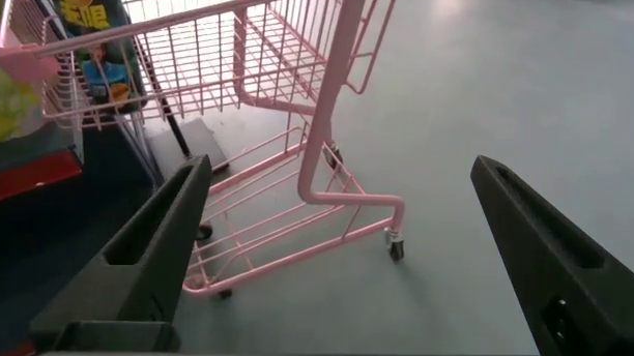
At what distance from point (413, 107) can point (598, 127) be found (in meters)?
0.72

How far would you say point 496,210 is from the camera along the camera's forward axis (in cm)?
9.4

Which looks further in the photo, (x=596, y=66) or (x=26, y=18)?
(x=596, y=66)

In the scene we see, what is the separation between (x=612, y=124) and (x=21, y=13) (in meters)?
1.82

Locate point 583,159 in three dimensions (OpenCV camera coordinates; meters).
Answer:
(0.972, -0.066, 1.243)

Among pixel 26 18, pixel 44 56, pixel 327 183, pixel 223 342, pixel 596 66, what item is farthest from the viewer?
pixel 596 66

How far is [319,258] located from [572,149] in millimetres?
1053

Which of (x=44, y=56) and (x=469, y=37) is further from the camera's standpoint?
(x=469, y=37)

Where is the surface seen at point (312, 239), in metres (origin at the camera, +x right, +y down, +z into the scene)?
(-0.014, 0.181, 1.000)

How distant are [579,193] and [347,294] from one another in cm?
87.3

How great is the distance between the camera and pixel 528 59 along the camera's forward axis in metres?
1.68

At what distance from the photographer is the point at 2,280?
0.81 meters

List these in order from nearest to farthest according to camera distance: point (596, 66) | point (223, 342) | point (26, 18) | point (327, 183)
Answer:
point (26, 18), point (223, 342), point (327, 183), point (596, 66)

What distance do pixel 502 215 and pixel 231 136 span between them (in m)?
1.32

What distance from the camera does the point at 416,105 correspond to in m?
1.44

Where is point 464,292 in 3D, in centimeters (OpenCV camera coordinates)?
(39.2, 30.5, 90.6)

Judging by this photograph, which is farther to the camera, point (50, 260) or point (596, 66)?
point (596, 66)

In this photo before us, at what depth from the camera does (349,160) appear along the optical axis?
48.67 inches

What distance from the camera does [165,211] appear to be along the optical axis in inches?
3.35

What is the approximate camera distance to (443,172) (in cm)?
119.2

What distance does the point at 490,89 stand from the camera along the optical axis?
1.51 m

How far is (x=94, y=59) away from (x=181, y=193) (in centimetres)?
39.0

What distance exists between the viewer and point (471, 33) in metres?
1.86
